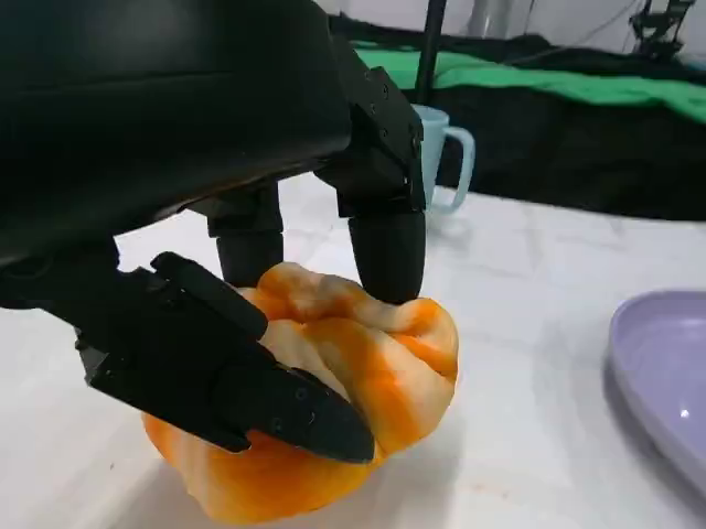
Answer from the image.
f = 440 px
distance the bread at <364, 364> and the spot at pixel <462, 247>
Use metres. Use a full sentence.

Going straight from the bread at <364, 364> to the spot at pixel <462, 247> covers 0.270 meters.

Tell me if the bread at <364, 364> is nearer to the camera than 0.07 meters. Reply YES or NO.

NO

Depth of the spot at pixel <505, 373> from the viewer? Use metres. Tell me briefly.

The spot at pixel <505, 373> sits 0.234 meters from the camera.

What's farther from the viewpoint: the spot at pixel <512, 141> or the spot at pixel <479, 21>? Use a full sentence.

Of the spot at pixel <512, 141> and the spot at pixel <479, 21>, the more remote from the camera is the spot at pixel <479, 21>.

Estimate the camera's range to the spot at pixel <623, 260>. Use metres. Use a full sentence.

The estimated depth of the spot at pixel <623, 260> from the camera is 0.372 meters.

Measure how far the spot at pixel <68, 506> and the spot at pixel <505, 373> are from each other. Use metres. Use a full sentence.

The distance of the spot at pixel <68, 506> from the spot at pixel <505, 373> is about 0.201 meters.

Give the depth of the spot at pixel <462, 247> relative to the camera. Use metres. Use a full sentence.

The spot at pixel <462, 247> lies at roughly 0.367 meters from the camera.

